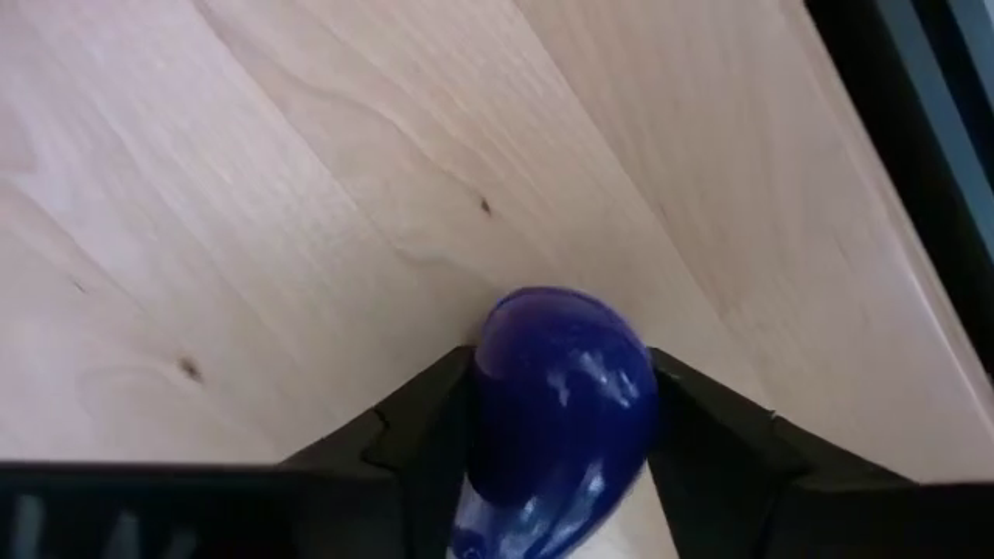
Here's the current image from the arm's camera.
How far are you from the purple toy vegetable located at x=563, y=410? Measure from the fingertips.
~0.029 meters

